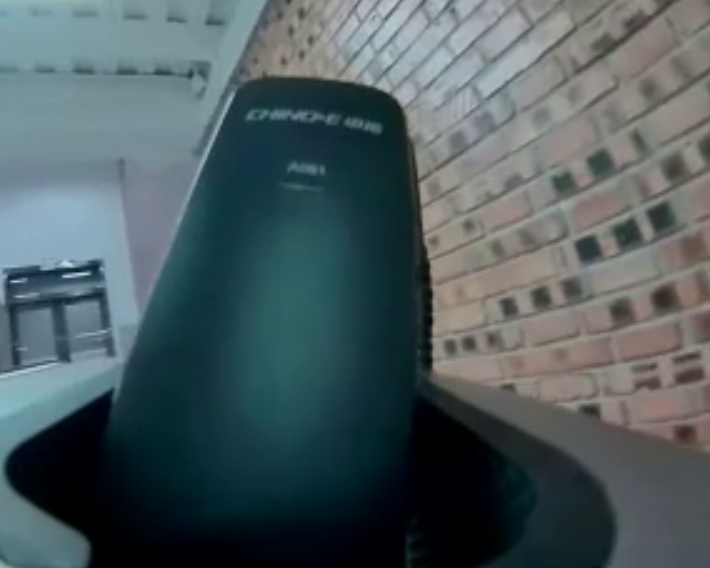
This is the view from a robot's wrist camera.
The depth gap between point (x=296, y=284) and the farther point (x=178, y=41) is 1933 mm.
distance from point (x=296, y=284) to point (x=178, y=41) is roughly 2794 mm
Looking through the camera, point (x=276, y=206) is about 90 mm away.
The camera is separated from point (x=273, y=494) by 75 mm.
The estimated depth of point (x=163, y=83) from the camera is 2509 mm.
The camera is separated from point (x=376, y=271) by 92 mm.
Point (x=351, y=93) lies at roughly 99 mm from the camera.
